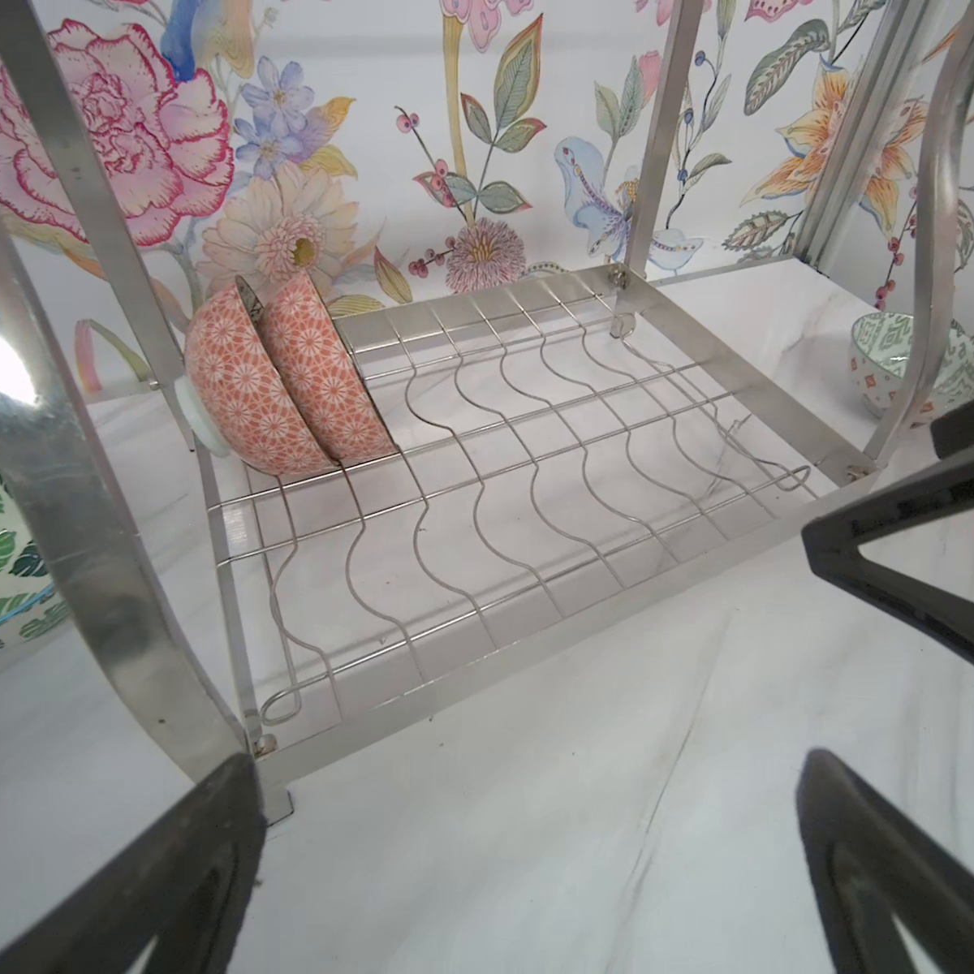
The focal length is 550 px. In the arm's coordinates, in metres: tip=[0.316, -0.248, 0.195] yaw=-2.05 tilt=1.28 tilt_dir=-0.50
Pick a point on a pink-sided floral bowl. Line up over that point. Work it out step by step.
Pink-sided floral bowl: pixel (234, 377)
Where the gripper would land: (496, 958)
Offset right in the image ≈ -0.146 m
Offset up in the image ≈ 0.199 m
Image right, in the arm's axes = (cos(yaw), sin(yaw)) = (cos(-2.05), sin(-2.05)) = (-0.461, -0.887)
Image up, in the arm's axes = (-sin(yaw), cos(yaw)) = (0.887, -0.461)
Move = offset right × image right + offset up × image up = -0.146 × (-0.461, -0.887) + 0.199 × (0.887, -0.461) = (0.244, 0.038) m
Target = tip + move = (0.316, -0.248) + (0.244, 0.038) = (0.560, -0.210) m
Distance to move = √(0.244² + 0.038²) = 0.247 m
Lined up already (within 0.02 m)? 0.247 ≥ 0.02, so no
